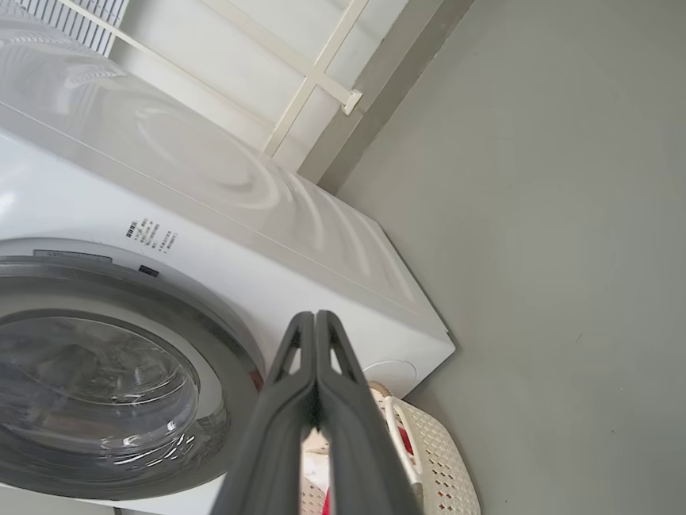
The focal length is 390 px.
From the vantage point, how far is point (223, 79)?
1.066 m

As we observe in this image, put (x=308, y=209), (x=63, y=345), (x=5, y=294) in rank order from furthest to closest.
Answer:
(x=308, y=209) → (x=63, y=345) → (x=5, y=294)

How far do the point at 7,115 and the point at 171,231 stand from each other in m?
0.179

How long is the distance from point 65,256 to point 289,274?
22.4cm

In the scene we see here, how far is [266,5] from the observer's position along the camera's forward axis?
1.004 m

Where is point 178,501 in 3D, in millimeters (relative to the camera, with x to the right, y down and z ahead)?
(-281, 418, 634)

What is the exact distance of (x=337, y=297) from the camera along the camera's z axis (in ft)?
1.525

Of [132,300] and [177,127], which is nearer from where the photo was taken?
[132,300]

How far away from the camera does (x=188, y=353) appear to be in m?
0.430

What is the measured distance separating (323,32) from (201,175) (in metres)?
0.828

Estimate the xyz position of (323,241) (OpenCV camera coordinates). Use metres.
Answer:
(-0.028, -0.021, 0.530)

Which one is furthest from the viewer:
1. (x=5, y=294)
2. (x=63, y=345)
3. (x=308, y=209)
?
(x=308, y=209)

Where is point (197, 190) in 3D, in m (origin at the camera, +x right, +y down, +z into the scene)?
(-0.165, -0.076, 0.428)

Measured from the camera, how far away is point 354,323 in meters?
0.493

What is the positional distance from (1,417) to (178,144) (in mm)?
435

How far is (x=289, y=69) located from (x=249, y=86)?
0.412 ft

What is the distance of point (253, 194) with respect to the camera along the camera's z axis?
1.659 feet

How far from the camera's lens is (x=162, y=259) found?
1.321ft

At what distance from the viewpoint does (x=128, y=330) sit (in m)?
0.414

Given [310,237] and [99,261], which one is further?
[310,237]

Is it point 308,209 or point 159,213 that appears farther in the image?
point 308,209

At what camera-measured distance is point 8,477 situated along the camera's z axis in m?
0.489

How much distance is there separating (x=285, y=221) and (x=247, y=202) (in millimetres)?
56
